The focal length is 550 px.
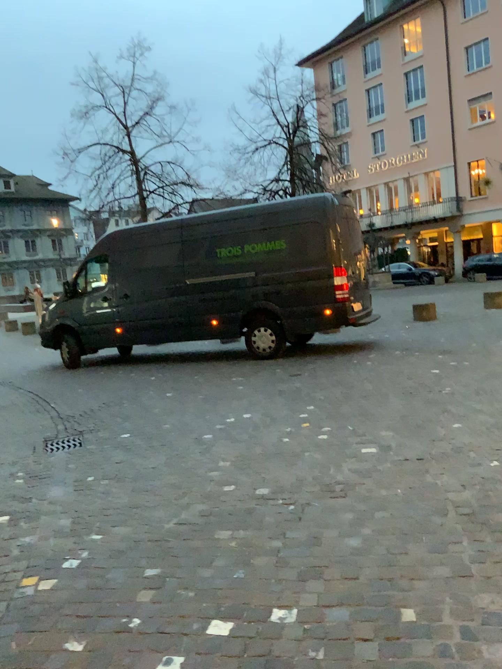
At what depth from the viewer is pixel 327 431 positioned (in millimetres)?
4867

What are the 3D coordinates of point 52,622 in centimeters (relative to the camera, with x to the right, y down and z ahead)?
(-86, 128, 240)

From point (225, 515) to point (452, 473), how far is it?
1.47 metres

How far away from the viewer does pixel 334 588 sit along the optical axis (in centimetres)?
242

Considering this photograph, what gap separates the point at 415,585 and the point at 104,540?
1.74 metres

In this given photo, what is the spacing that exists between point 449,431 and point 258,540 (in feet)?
7.03

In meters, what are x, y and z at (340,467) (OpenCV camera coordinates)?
(0.64, 1.00, 3.92)

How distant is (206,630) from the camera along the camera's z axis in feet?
7.27

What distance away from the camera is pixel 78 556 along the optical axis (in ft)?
9.86

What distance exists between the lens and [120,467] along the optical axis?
4.56 m

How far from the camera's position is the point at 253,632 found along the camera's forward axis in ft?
7.12

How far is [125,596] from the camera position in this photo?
2.54 metres

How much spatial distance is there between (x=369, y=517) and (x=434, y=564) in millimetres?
592

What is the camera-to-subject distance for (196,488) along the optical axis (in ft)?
12.6

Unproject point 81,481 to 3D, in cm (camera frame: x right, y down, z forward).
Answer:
(-131, 120, 432)

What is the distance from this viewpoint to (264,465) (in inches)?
165
